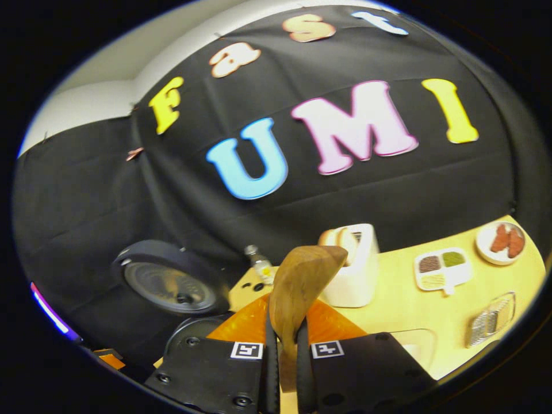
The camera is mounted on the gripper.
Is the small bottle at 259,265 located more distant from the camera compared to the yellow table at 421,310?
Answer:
yep
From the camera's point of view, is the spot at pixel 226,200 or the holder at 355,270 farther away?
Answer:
Probably the spot at pixel 226,200.
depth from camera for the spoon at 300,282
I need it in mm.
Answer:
About 88 mm.
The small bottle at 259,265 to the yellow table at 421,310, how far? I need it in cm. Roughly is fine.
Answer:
Estimated: 51 cm.
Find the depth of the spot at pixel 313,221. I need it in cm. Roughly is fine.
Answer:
67 cm, roughly.
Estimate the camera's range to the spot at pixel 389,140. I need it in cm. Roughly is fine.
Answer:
48 cm from the camera.
